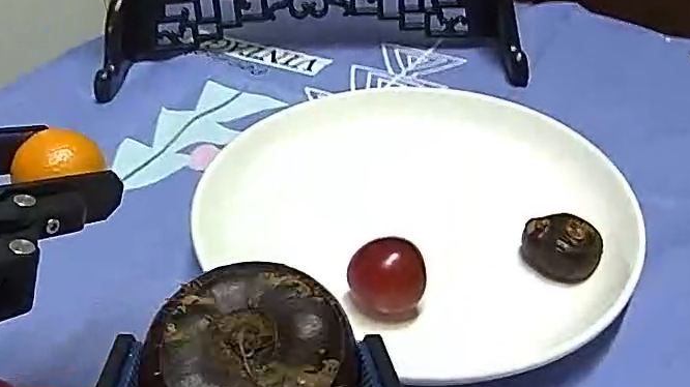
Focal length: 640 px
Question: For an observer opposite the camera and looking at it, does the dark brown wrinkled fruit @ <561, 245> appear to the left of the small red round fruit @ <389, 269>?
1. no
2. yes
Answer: 2

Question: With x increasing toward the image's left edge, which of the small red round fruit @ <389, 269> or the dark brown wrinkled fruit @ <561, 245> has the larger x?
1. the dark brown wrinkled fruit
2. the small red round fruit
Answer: 2

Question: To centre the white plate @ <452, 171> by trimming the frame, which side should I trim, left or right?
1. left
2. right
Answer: 1

